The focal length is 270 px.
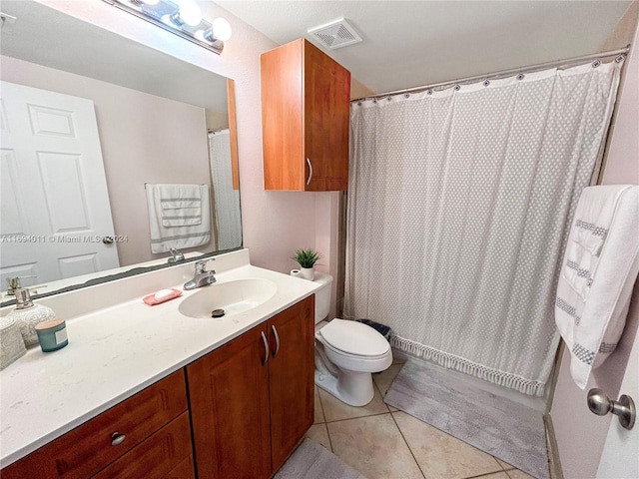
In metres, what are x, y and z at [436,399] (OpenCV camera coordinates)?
(0.76, 1.04, 1.73)

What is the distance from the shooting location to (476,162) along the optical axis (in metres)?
1.57

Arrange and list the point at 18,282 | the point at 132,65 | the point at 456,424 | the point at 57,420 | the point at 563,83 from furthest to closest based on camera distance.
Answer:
the point at 456,424 → the point at 563,83 → the point at 132,65 → the point at 18,282 → the point at 57,420

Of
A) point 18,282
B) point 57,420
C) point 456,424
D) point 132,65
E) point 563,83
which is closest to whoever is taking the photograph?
point 57,420

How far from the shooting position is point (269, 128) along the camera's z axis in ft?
4.92

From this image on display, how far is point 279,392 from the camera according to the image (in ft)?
3.69

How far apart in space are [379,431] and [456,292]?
96 centimetres

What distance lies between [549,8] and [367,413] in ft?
7.62

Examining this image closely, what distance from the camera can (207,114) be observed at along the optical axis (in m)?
1.31

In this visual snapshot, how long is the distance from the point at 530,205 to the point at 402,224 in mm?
711

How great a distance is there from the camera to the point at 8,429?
51 cm

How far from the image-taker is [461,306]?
176 cm

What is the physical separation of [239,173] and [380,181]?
99cm

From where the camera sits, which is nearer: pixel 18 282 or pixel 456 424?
pixel 18 282

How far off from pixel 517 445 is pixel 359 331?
99 centimetres

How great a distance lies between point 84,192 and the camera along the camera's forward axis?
0.95 meters

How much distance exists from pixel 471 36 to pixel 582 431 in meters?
1.97

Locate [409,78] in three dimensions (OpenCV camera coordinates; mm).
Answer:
(708, -1264, 2078)

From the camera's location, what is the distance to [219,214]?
1429 mm

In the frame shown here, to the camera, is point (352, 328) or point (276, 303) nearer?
point (276, 303)

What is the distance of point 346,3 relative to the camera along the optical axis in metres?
1.23

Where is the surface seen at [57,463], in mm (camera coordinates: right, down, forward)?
(-530, 453, 536)

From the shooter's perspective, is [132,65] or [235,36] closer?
[132,65]
